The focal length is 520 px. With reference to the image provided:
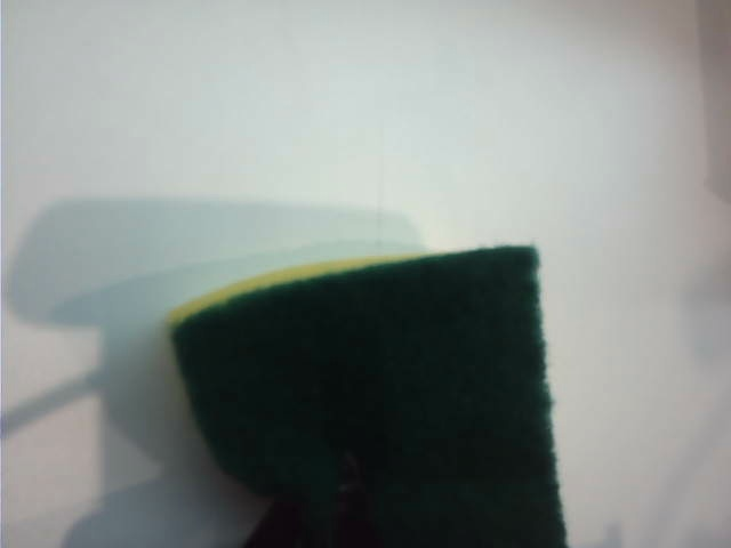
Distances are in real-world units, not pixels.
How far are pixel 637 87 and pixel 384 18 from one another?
88mm

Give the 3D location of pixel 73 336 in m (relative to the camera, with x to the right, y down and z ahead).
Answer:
(-0.055, 0.011, 0.095)

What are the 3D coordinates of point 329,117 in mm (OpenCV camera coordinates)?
(-11, -37, 120)

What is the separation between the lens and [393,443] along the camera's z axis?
89mm

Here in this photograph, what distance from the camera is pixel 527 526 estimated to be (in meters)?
0.10

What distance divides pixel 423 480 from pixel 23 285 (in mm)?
79

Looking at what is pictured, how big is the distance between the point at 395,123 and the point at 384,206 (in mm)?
21

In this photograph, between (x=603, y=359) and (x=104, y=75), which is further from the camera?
(x=603, y=359)

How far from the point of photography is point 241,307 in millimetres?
91

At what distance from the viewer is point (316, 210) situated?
0.382ft

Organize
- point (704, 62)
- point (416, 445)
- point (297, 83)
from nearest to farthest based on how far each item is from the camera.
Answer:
point (416, 445), point (297, 83), point (704, 62)

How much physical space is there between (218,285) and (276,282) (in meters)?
0.01

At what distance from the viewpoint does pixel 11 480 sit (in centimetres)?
9.0

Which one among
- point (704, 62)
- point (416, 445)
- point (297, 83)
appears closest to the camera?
point (416, 445)

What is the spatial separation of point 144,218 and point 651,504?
0.15 meters

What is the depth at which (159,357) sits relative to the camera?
0.330 ft

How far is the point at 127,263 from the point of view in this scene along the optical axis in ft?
0.33

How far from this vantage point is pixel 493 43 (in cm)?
14.1

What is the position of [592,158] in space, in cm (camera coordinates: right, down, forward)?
(6.4, -3.4, 15.3)

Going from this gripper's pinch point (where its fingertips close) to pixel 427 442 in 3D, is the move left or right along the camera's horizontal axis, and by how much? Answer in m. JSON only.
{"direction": "right", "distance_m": 0.018}

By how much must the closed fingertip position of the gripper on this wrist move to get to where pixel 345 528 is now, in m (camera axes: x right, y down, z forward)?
(0.005, 0.000, -0.016)

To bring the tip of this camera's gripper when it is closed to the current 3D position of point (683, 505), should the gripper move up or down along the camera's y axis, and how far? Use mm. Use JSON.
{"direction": "down", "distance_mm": 31}

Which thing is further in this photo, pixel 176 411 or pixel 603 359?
pixel 603 359

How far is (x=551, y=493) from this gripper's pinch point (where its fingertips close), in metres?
0.04

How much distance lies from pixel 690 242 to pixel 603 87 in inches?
2.24

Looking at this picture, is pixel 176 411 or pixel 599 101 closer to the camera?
pixel 176 411

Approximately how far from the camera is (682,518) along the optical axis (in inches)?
6.07
